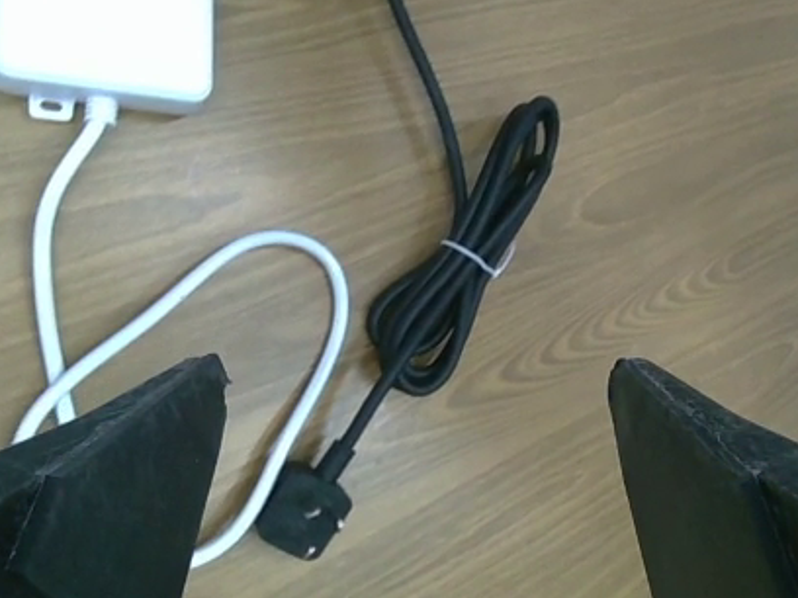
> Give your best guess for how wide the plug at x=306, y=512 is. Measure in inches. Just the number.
1.4
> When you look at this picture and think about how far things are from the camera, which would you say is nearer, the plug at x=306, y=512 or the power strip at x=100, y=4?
power strip
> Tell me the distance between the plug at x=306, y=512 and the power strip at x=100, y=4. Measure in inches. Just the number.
8.6
